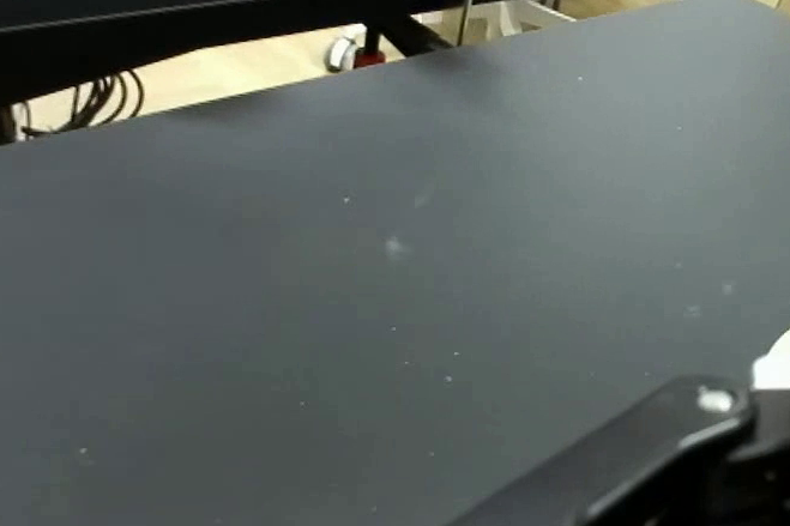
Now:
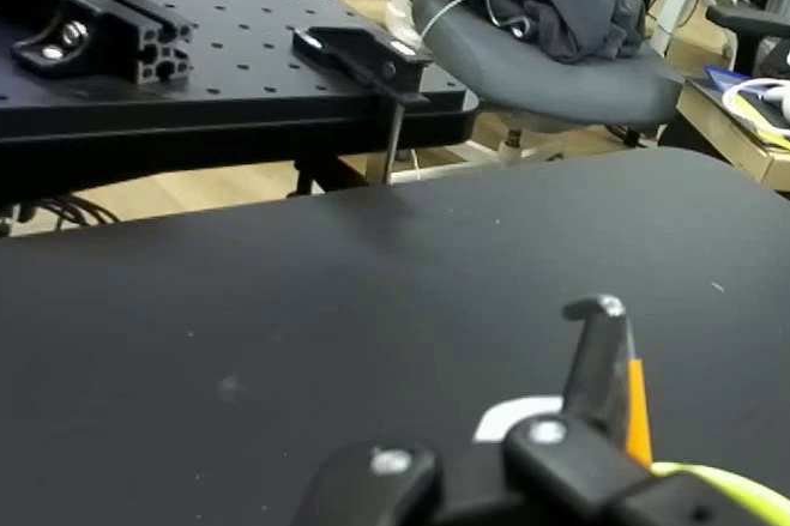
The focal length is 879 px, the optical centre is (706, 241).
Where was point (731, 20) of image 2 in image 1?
out of view
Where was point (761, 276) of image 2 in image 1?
out of view
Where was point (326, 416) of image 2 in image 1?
[483, 271]
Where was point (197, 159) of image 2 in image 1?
[293, 24]
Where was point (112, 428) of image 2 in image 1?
[310, 287]
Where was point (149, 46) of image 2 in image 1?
out of view
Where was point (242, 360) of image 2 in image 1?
[398, 222]
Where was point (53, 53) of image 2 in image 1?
out of view
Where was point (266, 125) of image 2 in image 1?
out of view
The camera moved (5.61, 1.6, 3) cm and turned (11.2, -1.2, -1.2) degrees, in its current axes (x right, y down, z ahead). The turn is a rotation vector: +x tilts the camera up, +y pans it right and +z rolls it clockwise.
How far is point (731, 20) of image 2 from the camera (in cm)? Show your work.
Match in image 1: out of view, so can't triangulate
Estimated depth ≈ 172.7 cm
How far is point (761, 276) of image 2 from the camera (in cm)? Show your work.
Match in image 1: out of view, so can't triangulate
Estimated depth ≈ 55.1 cm
